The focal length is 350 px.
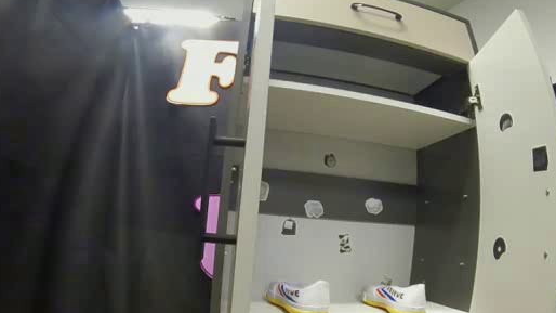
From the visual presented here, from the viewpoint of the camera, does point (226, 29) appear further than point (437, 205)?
Yes

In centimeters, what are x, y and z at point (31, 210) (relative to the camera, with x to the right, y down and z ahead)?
(-56.4, 12.0, 64.0)

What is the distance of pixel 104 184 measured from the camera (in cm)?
101.7

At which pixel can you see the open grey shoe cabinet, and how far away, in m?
[360,140], 0.919 m

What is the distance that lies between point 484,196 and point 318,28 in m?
0.508

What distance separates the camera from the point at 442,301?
2.193 feet

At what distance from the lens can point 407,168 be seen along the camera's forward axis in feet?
3.071

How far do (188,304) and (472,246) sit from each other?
87.6cm

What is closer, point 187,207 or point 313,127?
point 313,127

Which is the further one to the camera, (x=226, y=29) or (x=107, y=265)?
(x=226, y=29)

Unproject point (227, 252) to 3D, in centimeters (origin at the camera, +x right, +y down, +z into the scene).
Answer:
(-7.5, 16.3, 49.3)

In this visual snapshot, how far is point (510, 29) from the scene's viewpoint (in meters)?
0.546

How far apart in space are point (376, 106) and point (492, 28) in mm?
1818

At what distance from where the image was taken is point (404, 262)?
86.4 cm

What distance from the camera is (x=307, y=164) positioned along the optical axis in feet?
2.915

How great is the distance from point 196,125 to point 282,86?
58.8cm

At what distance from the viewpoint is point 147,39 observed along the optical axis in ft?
4.050

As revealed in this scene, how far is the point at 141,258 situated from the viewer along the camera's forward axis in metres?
1.013
